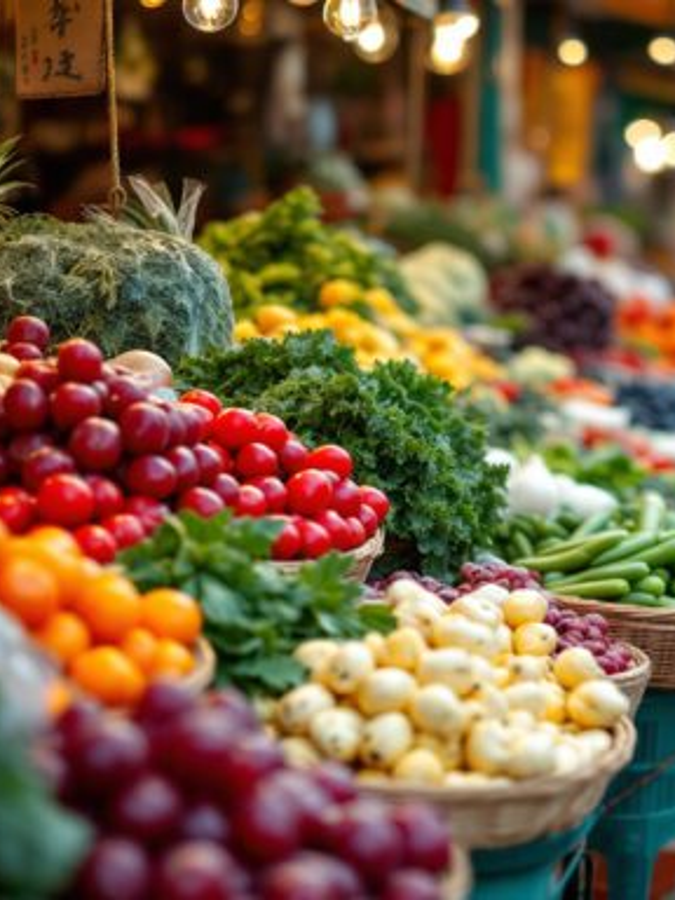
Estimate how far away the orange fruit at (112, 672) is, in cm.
260.7
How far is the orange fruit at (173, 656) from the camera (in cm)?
274.0
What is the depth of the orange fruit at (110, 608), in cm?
276.6
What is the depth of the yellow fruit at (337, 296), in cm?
607.8
